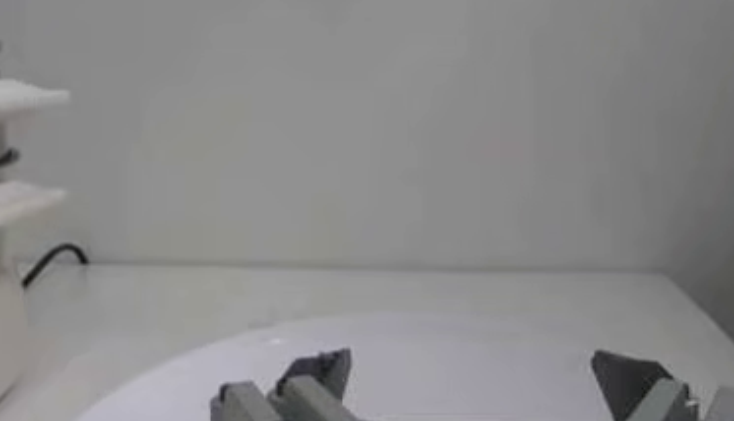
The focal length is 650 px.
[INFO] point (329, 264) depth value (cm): 67.6
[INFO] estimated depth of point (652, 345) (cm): 47.4
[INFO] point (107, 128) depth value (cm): 67.3
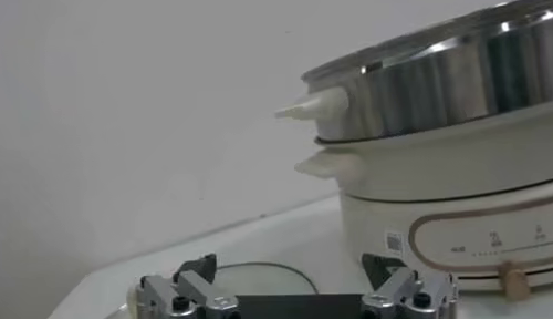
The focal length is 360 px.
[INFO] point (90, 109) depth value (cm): 64.0
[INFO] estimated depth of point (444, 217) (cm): 28.7
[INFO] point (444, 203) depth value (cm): 28.6
